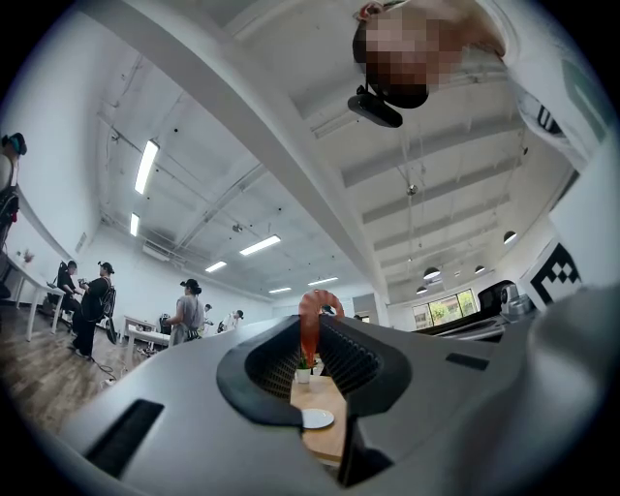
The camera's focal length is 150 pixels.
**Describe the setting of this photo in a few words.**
A large white indoor workspace

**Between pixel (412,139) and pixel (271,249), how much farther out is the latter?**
About 2.87 metres.

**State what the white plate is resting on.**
The white plate is on a light wooden table.

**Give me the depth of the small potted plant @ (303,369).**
About 0.81 metres.

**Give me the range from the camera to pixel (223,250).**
About 4.71 metres.

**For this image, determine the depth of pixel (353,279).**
About 6.12 metres.

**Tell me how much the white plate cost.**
I can't tell the plate's price from the photo.

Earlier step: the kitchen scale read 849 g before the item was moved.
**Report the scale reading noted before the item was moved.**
849 g

